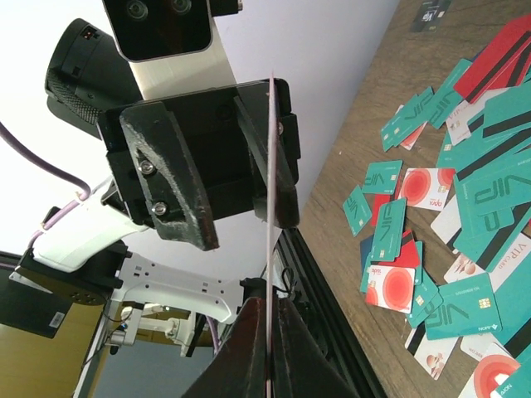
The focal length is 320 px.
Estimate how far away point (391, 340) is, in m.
0.401
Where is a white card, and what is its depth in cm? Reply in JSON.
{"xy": [432, 354], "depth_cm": 34.1}
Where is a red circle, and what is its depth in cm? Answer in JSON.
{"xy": [397, 289], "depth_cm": 41.2}
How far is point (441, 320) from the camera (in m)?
0.342
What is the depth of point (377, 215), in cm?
50.4
